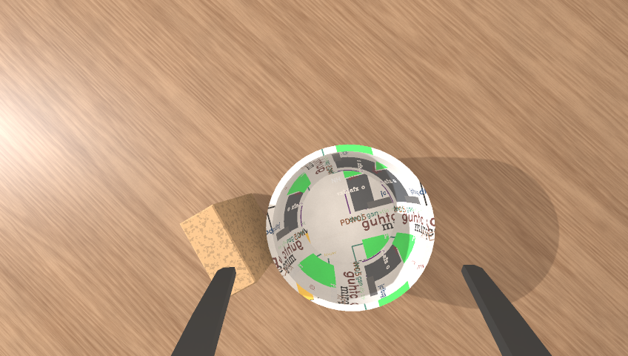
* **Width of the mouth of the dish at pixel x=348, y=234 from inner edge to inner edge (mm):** 97
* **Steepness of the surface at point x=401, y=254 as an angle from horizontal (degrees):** 70
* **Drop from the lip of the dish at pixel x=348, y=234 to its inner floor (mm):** 43
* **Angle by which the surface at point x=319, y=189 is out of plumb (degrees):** 90
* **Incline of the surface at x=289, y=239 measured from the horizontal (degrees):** 71
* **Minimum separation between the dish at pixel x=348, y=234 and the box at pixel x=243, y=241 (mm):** 5
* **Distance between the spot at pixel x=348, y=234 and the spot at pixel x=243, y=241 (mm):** 86
